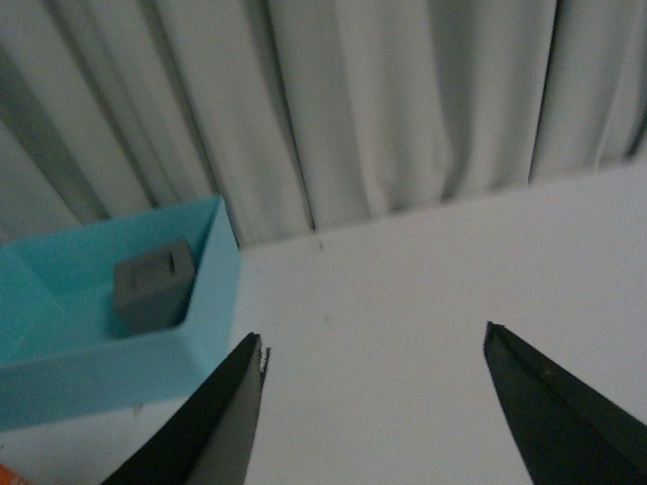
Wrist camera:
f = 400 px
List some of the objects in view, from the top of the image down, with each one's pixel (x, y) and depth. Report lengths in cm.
gray curtain: [305, 115], 48.5 cm
dark gray block: [152, 291], 42.3 cm

